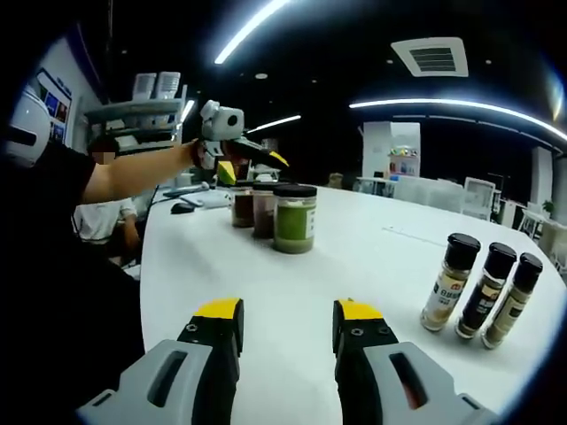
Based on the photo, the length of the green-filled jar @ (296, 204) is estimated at twelve centimetres.
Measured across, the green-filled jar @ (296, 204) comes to seven centimetres.
